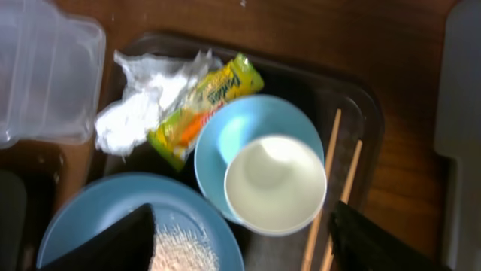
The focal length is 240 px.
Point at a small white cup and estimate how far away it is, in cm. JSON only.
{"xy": [259, 196], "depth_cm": 20.7}
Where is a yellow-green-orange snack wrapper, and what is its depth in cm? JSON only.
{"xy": [234, 82], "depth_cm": 26.2}
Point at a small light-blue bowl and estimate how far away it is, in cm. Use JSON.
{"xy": [259, 116], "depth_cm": 23.5}
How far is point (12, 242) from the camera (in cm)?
24.3
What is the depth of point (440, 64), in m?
0.27
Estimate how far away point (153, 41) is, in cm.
28.3
